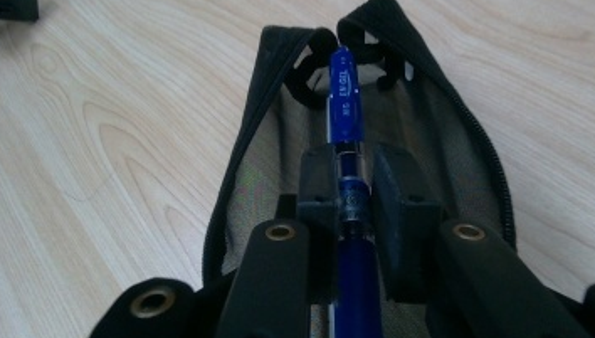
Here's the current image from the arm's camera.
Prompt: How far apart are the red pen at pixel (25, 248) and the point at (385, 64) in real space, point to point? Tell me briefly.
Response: I can't find the red pen in this picture.

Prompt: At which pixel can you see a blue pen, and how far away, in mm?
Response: (345, 113), 129 mm

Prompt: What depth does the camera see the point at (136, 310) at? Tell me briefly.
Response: Somewhere near 59 mm.

